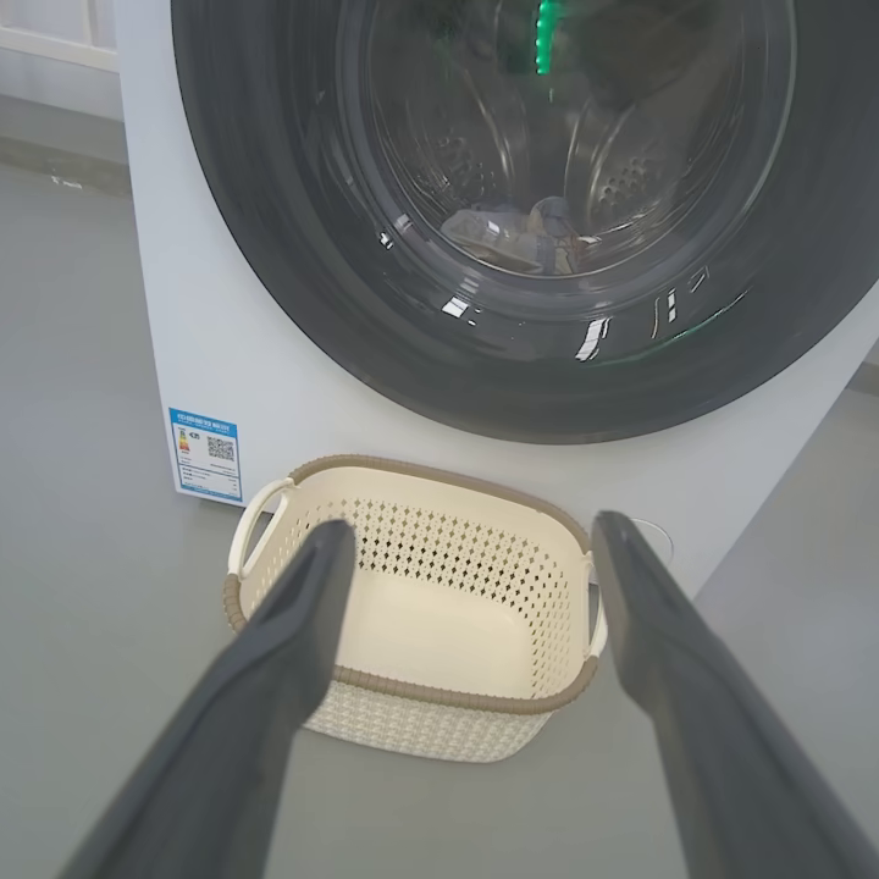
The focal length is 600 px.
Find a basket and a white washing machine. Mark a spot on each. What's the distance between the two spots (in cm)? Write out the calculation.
Basket: pixel (466, 645), depth ≈ 56.6 cm
White washing machine: pixel (727, 162), depth ≈ 39.8 cm
Offset across the image ≈ 42.6 cm
Depth offset = 56.6 - 39.8 = 16.8 cm
Straight-line distance = √(offset across the image² + depth offset²) = √(42.6² + 16.8²) = 45.8 cm
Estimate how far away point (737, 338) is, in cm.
41.1
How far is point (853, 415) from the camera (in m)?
1.177
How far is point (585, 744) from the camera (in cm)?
50.7
